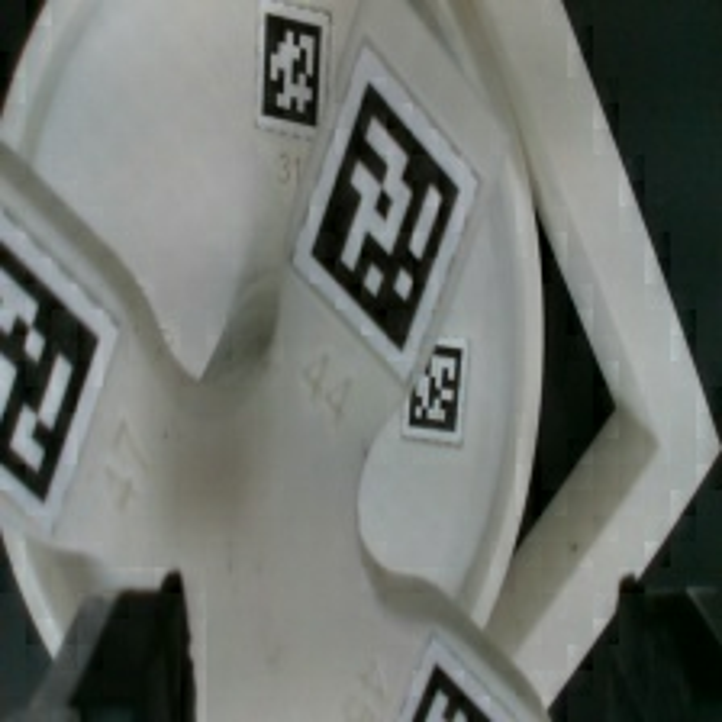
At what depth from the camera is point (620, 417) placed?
22.0cm

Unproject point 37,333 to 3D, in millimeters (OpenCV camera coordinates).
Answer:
(-54, -2, 84)

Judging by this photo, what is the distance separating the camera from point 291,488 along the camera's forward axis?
0.305 ft

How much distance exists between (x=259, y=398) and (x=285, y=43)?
0.118 m

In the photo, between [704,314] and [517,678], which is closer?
[517,678]

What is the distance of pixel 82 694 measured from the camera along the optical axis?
0.063 m

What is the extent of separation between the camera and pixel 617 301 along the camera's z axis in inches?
7.49

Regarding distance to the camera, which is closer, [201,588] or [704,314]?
[201,588]

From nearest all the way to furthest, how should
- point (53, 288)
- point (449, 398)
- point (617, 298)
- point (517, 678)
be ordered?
1. point (53, 288)
2. point (517, 678)
3. point (617, 298)
4. point (449, 398)

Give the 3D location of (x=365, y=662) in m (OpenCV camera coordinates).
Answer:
(0.000, 0.033, 0.098)

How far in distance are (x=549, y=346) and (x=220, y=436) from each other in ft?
0.539

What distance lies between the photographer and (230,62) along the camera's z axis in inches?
7.26

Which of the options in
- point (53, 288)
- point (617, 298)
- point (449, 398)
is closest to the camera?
point (53, 288)

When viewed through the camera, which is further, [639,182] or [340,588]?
[639,182]

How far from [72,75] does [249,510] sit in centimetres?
13.7

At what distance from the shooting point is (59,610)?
0.610 feet

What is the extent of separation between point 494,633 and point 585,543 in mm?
42

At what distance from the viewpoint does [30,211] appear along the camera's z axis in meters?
0.083

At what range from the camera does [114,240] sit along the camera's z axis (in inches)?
7.37

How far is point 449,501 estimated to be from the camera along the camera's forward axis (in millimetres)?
218

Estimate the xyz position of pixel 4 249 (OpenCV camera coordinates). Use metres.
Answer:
(-0.058, -0.010, 0.082)

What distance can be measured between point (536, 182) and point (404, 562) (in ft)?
0.336
